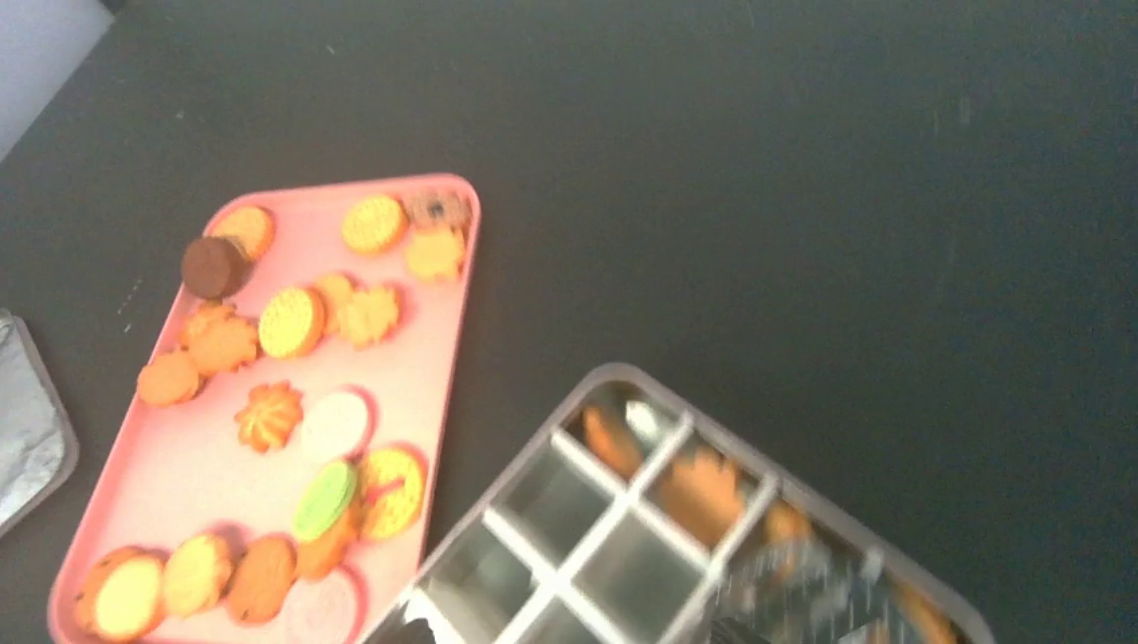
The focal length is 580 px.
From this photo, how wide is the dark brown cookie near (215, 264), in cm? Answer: Approx. 4.5 centimeters.
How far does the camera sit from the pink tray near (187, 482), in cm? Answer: Approx. 34.9 centimeters.
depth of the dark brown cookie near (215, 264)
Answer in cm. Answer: Approx. 39.5 centimeters.
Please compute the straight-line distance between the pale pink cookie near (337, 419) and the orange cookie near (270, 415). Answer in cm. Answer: Approx. 4.3 centimeters.
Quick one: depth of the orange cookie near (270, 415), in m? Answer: Approx. 0.346 meters.
